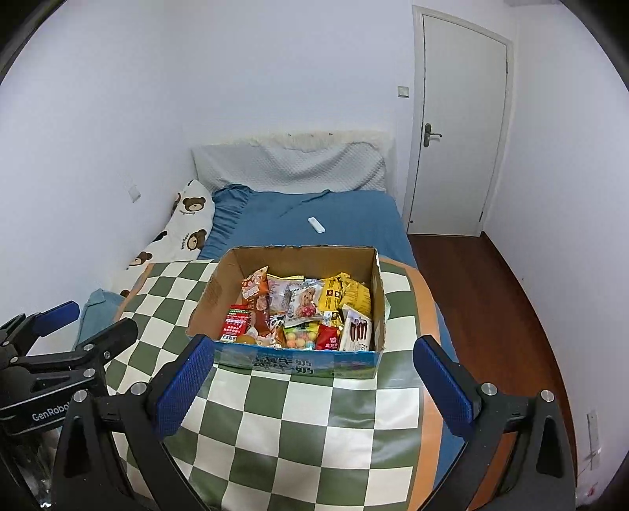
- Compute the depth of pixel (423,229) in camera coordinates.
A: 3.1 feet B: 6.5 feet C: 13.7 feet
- B
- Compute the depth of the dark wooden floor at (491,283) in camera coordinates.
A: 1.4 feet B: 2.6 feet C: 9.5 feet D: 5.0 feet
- D
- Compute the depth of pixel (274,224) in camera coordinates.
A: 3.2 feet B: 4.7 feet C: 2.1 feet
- B
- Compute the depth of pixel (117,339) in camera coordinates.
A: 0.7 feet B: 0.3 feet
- B
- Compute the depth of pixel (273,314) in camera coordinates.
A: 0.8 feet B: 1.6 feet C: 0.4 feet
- B
